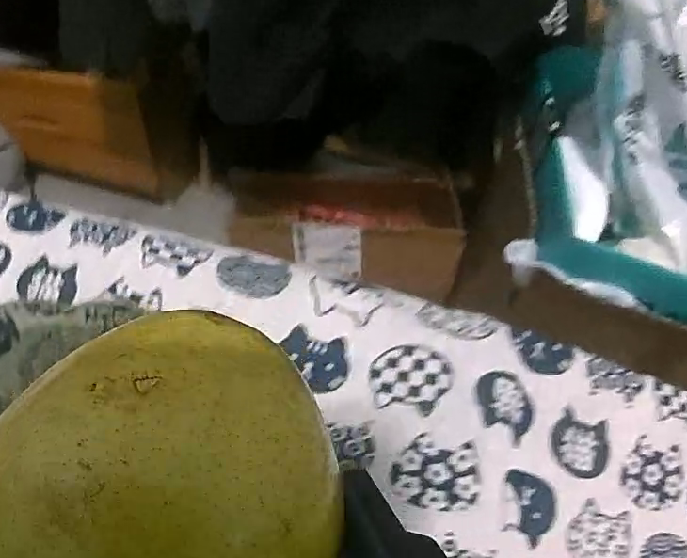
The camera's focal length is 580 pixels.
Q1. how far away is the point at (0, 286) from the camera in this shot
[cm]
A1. around 29.7 centimetres

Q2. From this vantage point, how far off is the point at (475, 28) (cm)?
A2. around 47.5 centimetres

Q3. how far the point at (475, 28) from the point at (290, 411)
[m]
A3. around 0.468 metres

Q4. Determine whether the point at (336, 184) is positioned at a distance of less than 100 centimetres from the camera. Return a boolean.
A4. true

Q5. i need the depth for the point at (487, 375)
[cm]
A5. around 27.9 centimetres

